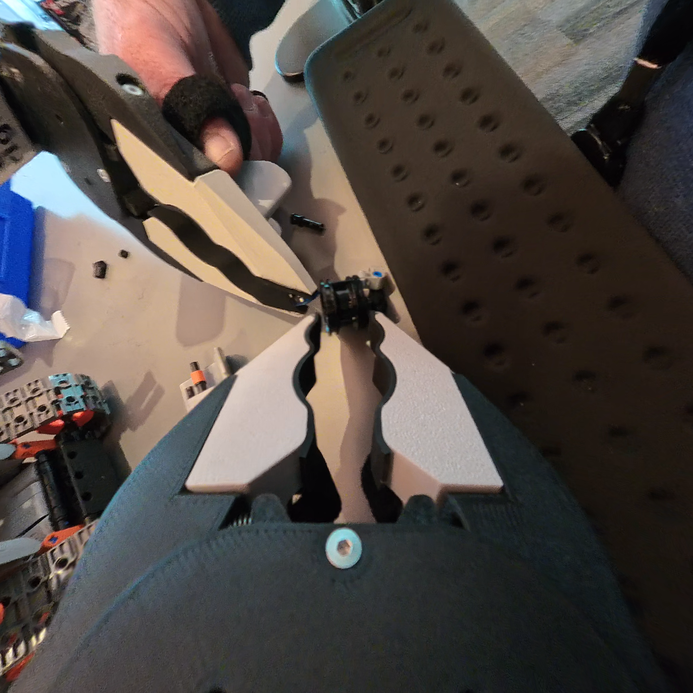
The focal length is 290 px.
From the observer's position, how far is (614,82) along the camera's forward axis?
115.1cm

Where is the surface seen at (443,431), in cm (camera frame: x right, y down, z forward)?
(2.5, 2.2, 7.5)

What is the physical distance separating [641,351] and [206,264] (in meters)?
0.193

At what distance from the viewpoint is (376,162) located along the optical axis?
164 millimetres

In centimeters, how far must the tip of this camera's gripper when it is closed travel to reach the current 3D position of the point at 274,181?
8.0

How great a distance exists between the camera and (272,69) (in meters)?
0.242

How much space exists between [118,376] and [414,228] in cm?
25.5

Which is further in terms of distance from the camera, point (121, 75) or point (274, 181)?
point (274, 181)

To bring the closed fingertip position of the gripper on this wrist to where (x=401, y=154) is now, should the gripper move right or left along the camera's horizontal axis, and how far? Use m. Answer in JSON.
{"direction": "right", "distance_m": 0.030}

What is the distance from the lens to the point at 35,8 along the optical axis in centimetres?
292.2

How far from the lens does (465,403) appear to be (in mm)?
83

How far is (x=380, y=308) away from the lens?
0.152 metres

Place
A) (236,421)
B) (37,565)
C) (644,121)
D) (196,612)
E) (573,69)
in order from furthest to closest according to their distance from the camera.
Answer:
(573,69), (37,565), (644,121), (236,421), (196,612)

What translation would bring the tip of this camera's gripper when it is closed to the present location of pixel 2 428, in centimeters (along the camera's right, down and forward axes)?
(-21.7, 6.8, 3.2)

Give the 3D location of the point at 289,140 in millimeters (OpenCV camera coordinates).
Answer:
(-43, -156, 220)

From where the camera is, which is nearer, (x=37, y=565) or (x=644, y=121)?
(x=644, y=121)

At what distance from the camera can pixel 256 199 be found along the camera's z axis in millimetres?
143

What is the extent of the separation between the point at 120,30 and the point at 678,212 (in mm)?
230

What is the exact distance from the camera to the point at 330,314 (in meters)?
0.143

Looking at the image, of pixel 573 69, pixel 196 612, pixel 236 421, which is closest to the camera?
pixel 196 612

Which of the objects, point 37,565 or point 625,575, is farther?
point 37,565

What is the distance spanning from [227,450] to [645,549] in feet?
0.449

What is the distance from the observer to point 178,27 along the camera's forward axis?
135 mm

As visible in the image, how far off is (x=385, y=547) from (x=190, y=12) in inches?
9.11

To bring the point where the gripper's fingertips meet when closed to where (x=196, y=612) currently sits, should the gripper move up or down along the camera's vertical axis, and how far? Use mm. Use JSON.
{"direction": "down", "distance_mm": 54}

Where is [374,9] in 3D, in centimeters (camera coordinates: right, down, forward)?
(1.8, -21.8, 18.9)

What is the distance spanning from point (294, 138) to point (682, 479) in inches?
10.97
